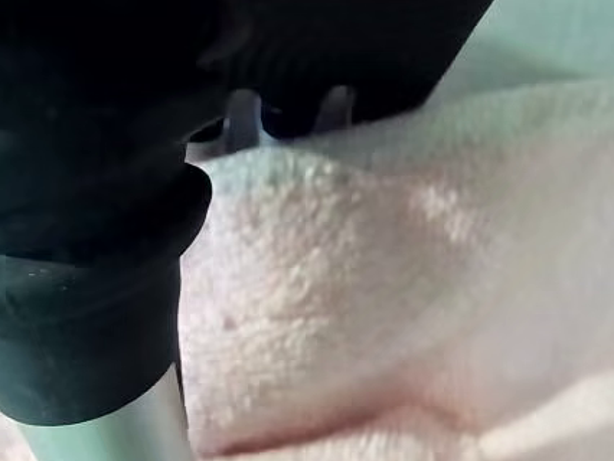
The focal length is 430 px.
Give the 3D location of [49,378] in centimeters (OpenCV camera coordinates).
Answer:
(-3.6, 2.1, 5.5)

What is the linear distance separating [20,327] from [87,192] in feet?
0.065

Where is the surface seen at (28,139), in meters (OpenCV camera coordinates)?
(-0.030, -0.010, 0.044)

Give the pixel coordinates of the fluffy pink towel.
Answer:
[447,288]

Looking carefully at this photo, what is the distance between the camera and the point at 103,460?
0.065 metres

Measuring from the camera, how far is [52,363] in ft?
0.179

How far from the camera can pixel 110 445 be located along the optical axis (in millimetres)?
64

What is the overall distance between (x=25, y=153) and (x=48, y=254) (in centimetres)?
1.4

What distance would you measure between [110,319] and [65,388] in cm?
1.3

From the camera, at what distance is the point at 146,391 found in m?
0.066

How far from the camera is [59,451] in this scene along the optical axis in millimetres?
63

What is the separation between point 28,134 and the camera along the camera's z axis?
0.144ft

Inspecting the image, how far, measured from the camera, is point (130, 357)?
0.200 feet

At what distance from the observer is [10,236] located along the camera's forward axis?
0.050 meters
